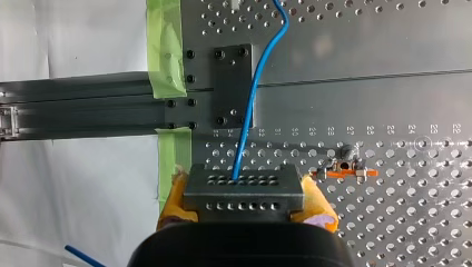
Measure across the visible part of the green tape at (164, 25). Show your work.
Physical size ≈ 4.8 cm
Edge pixels: (147, 49), (182, 47)
Size in pixels = √((182 - 147)² + (49 - 47)²) = 35 px
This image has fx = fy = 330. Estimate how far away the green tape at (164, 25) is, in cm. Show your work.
Depth = focal length · physical size / size in pixels = 330 · 4.8 / 35 = 45.3 cm
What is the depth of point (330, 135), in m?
0.37
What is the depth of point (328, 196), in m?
0.38
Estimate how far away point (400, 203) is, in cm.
35.5
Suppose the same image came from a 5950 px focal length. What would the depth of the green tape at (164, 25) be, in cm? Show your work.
Depth = focal length · physical size / size in pixels = 5950 · 4.8 / 35 = 816.0 cm
